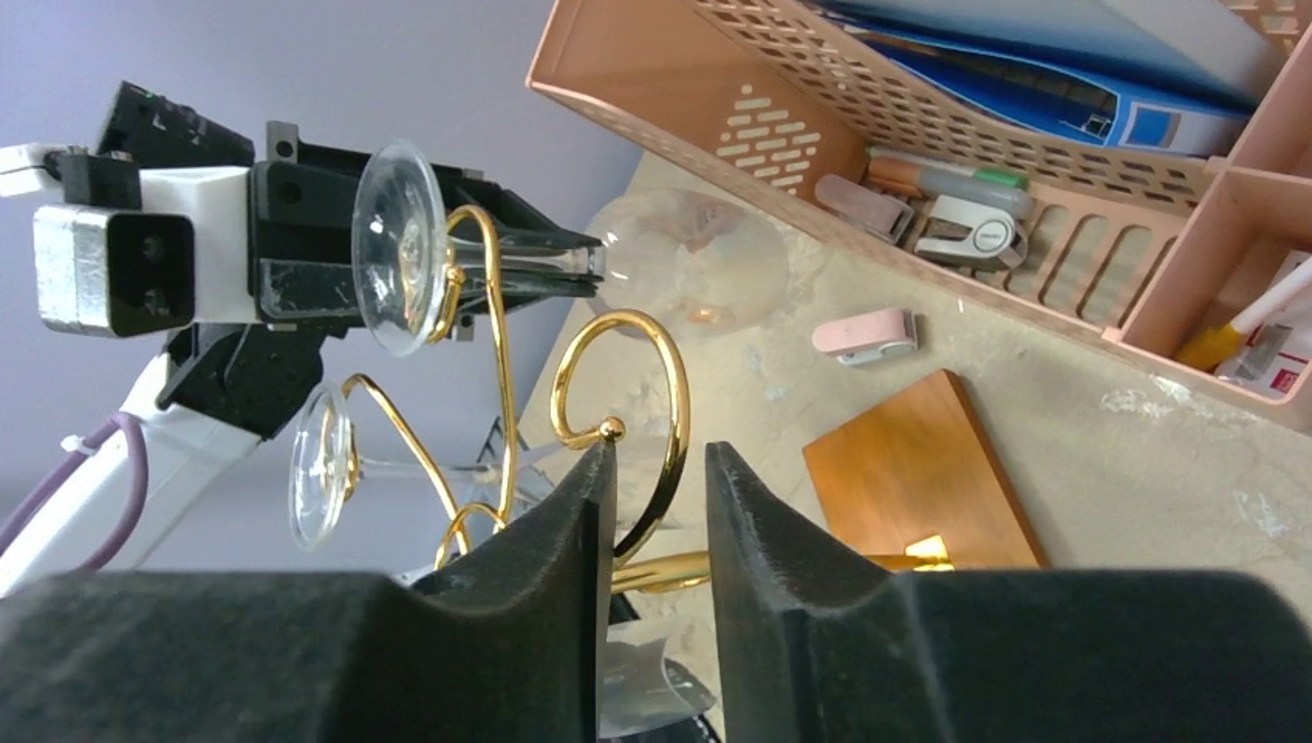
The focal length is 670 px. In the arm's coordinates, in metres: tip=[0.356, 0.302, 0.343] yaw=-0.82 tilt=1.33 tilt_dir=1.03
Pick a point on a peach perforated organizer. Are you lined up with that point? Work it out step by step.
Peach perforated organizer: at (735, 84)
Spot straight below the gripper: (1113, 534)
Gap right in the picture ≈ -0.118 m
Gap up in the picture ≈ 0.277 m
Picture right, in the arm's axes = (cos(yaw), sin(yaw)) = (cos(-0.82), sin(-0.82)) = (0.682, -0.731)
Picture up, in the arm's axes = (-sin(yaw), cos(yaw)) = (0.731, 0.682)
Move = gap right * picture right + gap up * picture up = -0.118 * (0.682, -0.731) + 0.277 * (0.731, 0.682) = (0.122, 0.275) m
Target = tip + move = (0.356, 0.302) + (0.122, 0.275) = (0.478, 0.577) m
Length of the move = sqrt(0.122^2 + 0.275^2) = 0.301 m
Lined up (within 0.02 m)? 0.301 >= 0.02, so no
